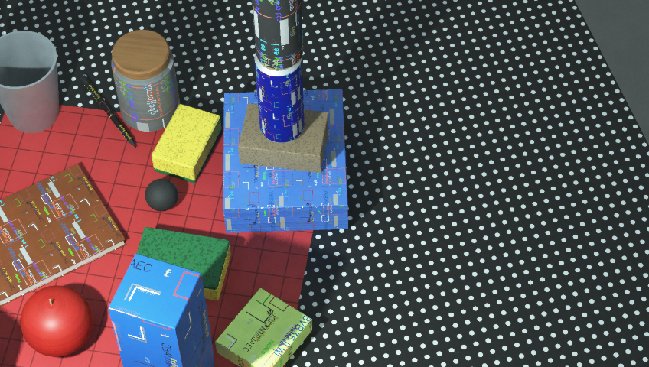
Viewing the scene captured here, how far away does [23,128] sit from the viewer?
1929 mm

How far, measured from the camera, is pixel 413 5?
2050mm

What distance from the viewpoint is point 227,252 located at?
1.803 metres

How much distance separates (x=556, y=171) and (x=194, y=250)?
458mm

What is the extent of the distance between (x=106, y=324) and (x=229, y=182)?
222mm

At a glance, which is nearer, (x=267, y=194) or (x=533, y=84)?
(x=267, y=194)

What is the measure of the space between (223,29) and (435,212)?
0.399 meters

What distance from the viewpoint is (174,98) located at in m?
1.909

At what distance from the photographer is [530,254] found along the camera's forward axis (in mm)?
1824

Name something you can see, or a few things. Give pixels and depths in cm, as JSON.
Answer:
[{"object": "can", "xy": [280, 102], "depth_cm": 174.4}, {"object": "jar", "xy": [145, 79], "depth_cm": 185.1}]

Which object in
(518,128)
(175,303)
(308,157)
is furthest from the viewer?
(518,128)

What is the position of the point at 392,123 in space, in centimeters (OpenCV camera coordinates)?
(8.7, -7.6, 193.8)

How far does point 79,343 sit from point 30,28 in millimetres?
511

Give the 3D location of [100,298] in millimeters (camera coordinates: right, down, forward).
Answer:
(-262, 135, 1797)

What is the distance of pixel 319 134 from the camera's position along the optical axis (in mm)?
1821

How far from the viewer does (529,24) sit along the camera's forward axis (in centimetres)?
202.9

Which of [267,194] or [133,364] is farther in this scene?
[267,194]

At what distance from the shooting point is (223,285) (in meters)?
1.805
